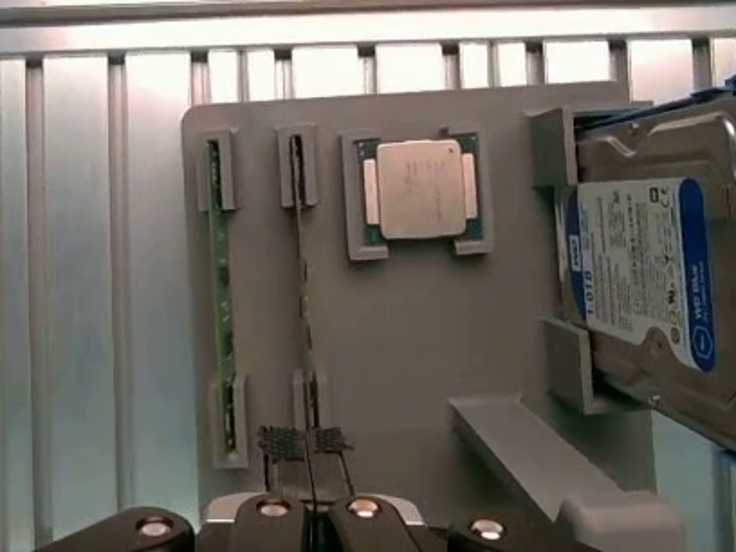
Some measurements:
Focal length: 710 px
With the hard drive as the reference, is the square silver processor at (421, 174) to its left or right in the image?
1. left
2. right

1. left

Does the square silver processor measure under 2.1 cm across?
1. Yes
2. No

2. No

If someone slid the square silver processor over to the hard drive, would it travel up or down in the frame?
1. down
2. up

1. down

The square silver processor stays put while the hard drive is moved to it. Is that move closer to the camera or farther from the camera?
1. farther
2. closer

1. farther

